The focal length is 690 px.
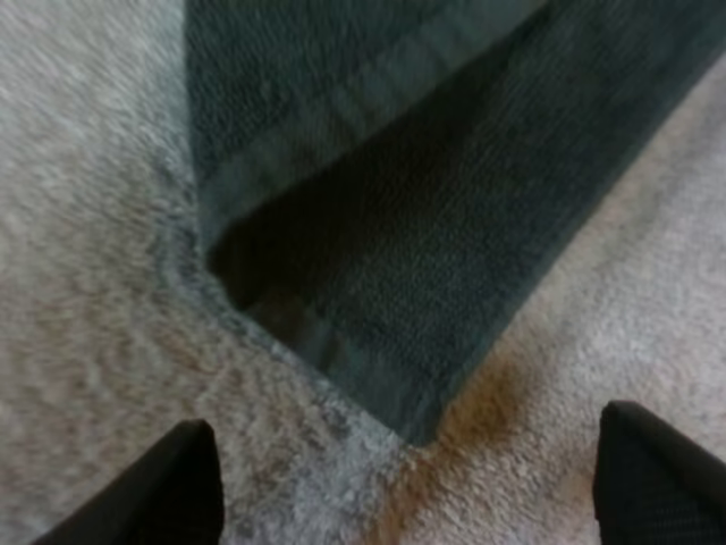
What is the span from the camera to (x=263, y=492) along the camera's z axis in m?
0.146

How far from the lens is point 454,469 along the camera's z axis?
153 millimetres

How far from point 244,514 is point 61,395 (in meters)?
0.044

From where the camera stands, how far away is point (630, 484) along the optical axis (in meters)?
0.093

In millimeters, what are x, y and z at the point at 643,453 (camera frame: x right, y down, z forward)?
(34, 21, 88)

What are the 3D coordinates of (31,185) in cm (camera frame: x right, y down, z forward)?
(-6.8, -2.0, 13.7)

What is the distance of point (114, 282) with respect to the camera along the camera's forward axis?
0.459 feet

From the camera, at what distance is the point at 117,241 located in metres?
0.139

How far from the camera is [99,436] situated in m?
0.141

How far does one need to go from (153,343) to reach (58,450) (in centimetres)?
2.8

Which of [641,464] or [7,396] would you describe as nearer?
[641,464]

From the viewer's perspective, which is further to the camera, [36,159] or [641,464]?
[36,159]

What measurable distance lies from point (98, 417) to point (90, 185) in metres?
0.047

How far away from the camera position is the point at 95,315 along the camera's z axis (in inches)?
5.50

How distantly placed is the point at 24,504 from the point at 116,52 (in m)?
0.092

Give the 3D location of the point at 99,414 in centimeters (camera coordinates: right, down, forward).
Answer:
(-5.6, 2.6, 14.1)

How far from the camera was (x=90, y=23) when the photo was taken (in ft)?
0.451

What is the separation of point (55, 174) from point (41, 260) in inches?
0.68

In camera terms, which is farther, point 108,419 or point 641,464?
point 108,419

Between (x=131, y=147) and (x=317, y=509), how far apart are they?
0.084 metres

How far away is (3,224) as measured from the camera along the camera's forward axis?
13.7cm
